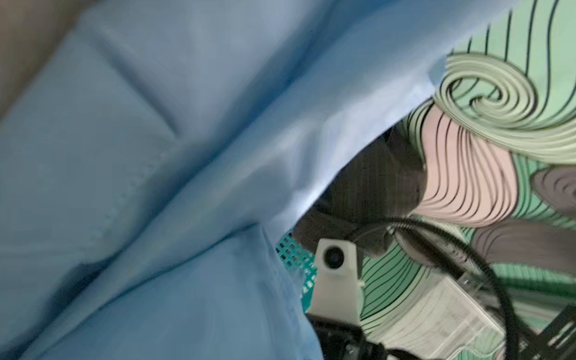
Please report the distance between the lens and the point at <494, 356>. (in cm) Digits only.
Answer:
76.7
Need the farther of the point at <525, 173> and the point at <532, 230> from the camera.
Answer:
point at <532, 230>
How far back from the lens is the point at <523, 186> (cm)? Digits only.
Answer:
44.9
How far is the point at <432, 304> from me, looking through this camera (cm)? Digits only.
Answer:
74.4
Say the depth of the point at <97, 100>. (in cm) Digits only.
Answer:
4.8
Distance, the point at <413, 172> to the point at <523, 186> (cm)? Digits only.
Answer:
11.7
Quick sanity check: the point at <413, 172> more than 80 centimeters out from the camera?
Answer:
No.
